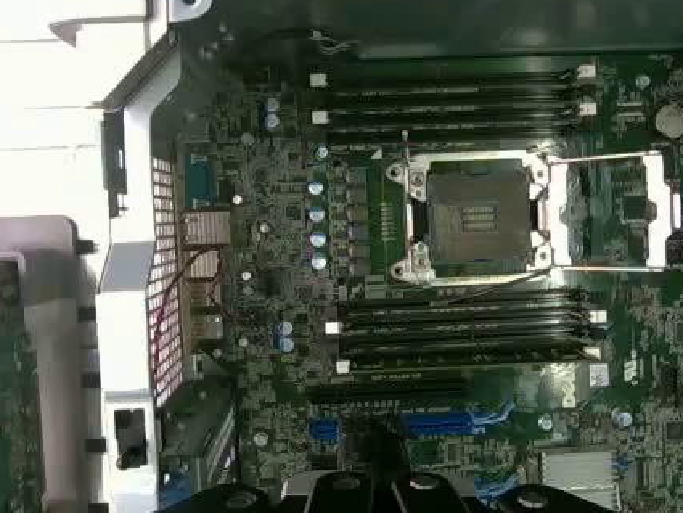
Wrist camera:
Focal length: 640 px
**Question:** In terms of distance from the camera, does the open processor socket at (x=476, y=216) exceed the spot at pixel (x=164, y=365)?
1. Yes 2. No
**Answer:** 1

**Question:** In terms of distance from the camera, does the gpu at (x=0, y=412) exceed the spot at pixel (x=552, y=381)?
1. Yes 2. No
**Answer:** 2

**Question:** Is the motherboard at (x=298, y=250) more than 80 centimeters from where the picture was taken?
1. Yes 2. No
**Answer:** 2

